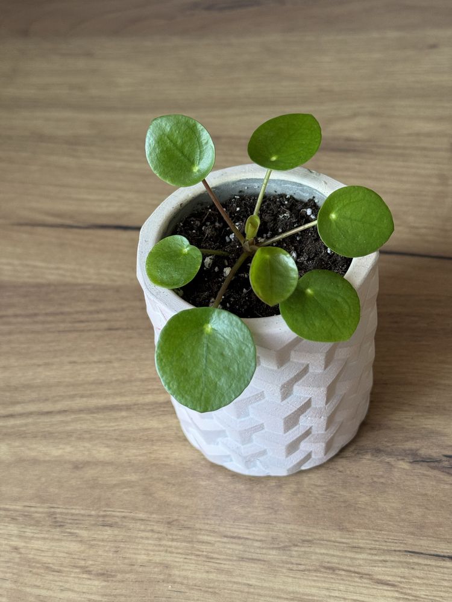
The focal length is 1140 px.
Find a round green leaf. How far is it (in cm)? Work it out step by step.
Pixel: (205, 357)
Opposite edges: (202, 307), (208, 410)
Size in the image = √((208 - 202)² + (410 - 307)²) = 103 px
True size ≈ 3.7 cm
Depth = focal length · true size / size in the image = 1140 · 3.7 / 103 = 41.0 cm
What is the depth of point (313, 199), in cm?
46.1
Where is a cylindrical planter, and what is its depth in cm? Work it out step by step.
Pixel: (288, 365)
Opposite edges: (228, 170), (303, 468)
Size in the image = √((303 - 228)² + (468 - 170)²) = 307 px
True size ≈ 12.4 cm
Depth = focal length · true size / size in the image = 1140 · 12.4 / 307 = 46.0 cm
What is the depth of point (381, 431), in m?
0.512
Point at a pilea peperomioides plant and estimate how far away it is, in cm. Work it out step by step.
Pixel: (305, 301)
Opposite edges: (211, 409), (295, 113)
Size in the image = √((295 - 211)² + (409 - 113)²) = 308 px
True size ≈ 11.1 cm
Depth = focal length · true size / size in the image = 1140 · 11.1 / 308 = 41.1 cm
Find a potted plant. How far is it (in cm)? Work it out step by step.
Pixel: (282, 351)
Opposite edges: (252, 135), (285, 472)
Size in the image = √((285 - 252)² + (472 - 135)²) = 339 px
True size ≈ 12.8 cm
Depth = focal length · true size / size in the image = 1140 · 12.8 / 339 = 43.0 cm
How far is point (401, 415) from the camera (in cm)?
51.7
